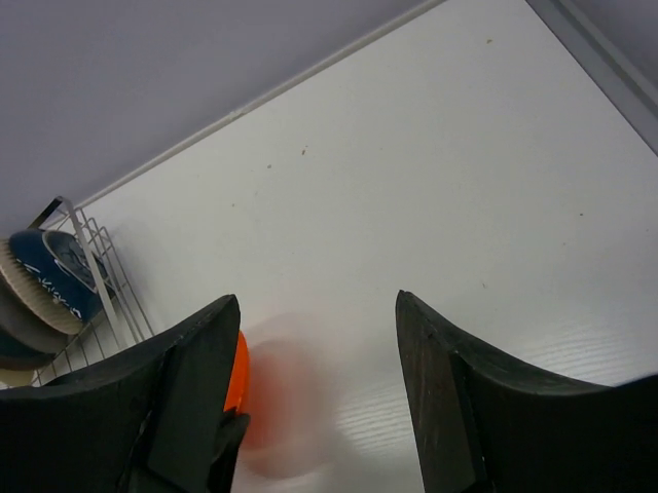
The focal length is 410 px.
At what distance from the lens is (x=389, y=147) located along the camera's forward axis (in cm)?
54.2

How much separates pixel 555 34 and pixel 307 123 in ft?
1.163

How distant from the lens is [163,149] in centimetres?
81.3

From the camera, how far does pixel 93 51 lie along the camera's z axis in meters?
0.626

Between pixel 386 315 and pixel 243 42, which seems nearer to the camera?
pixel 386 315

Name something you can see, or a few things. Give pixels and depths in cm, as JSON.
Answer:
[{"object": "navy plate", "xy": [51, 275], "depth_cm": 55.0}]

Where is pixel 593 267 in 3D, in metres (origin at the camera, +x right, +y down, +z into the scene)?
(0.242, 0.017, 0.371)

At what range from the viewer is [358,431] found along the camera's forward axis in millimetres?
403

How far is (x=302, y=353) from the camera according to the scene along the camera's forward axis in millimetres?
468

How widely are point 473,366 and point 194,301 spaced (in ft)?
1.804

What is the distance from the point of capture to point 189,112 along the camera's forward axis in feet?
2.462

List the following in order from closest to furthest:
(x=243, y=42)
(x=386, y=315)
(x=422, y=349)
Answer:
1. (x=422, y=349)
2. (x=386, y=315)
3. (x=243, y=42)

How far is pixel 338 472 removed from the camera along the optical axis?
1.297ft

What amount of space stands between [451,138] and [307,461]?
40.6cm

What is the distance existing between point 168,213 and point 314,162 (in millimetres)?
284

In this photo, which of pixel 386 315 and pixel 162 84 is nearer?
pixel 386 315

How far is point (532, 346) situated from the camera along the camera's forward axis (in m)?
0.366

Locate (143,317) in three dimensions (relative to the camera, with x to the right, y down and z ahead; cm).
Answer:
(-28.3, 10.3, 61.0)
